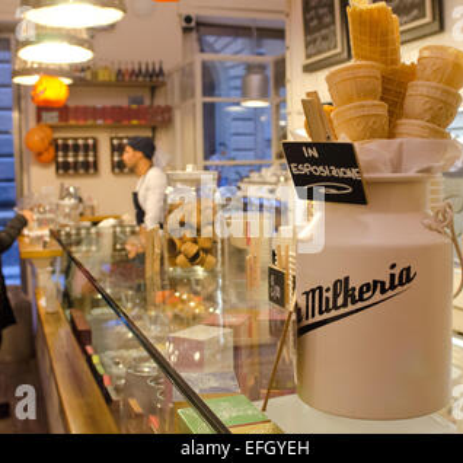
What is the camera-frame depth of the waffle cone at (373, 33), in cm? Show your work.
Edges: (370, 0), (370, 61)
Real size across the line of sight ≈ 8.0 cm
Size in pixels = 61 - 0 = 61 px
Focal length ≈ 660 px
Depth = focal length × real size / size in pixels = 660 × 8.0 / 61 = 86.6 cm
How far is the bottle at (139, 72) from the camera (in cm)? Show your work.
Edges: (140, 62), (138, 79)
Real size across the line of sight ≈ 21.8 cm
Size in pixels = √((140 - 138)² + (79 - 62)²) = 17 px
Depth = focal length × real size / size in pixels = 660 × 21.8 / 17 = 846.4 cm
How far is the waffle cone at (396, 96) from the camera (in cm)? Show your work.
Edges: (413, 63), (390, 130)
Real size across the line of sight ≈ 9.4 cm
Size in pixels = √((413 - 390)² + (130 - 63)²) = 71 px
Depth = focal length × real size / size in pixels = 660 × 9.4 / 71 = 87.4 cm
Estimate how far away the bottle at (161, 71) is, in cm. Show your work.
Edges: (162, 62), (159, 80)
Real size across the line of sight ≈ 22.7 cm
Size in pixels = √((162 - 159)² + (80 - 62)²) = 18 px
Depth = focal length × real size / size in pixels = 660 × 22.7 / 18 = 832.3 cm
